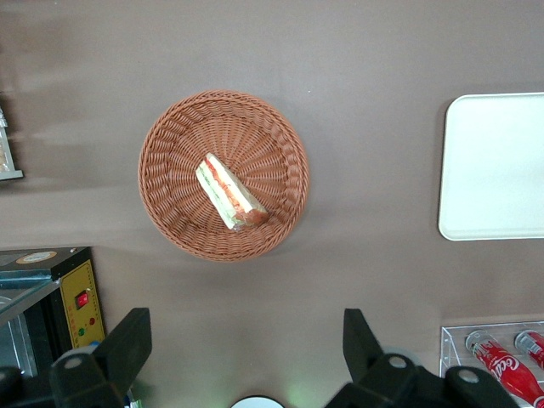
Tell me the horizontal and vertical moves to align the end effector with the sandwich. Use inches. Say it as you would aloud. two inches left, one inch up
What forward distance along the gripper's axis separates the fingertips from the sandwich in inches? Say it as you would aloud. fourteen inches
